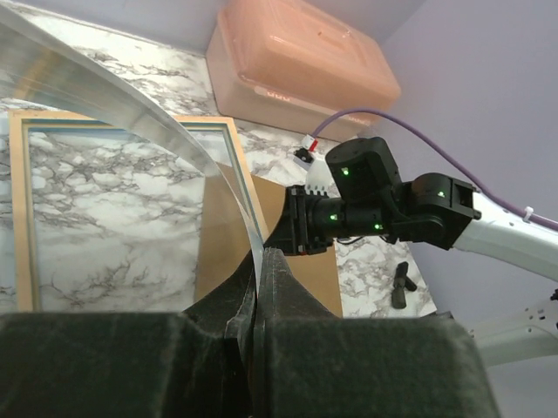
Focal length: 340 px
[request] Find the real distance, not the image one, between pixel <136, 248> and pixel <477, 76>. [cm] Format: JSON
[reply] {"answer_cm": 82.4}
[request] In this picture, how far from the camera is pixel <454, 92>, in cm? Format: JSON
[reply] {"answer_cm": 83.4}
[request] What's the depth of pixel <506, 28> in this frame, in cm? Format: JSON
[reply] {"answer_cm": 74.4}
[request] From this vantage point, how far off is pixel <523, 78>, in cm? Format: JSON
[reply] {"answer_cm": 72.5}
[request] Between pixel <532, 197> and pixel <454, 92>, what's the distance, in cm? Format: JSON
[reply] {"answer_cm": 30.5}
